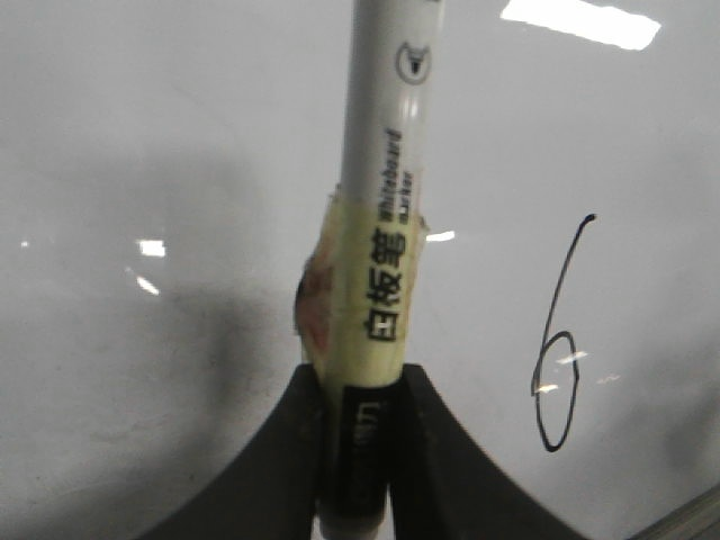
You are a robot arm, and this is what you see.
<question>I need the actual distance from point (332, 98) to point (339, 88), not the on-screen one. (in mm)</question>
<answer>about 4 mm</answer>
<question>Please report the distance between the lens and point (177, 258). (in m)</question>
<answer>about 0.147 m</answer>
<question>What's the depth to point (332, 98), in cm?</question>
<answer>about 17.0 cm</answer>
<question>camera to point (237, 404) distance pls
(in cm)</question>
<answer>about 15.9 cm</answer>
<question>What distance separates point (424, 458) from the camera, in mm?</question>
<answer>about 80 mm</answer>
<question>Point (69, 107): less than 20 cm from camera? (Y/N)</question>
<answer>Y</answer>
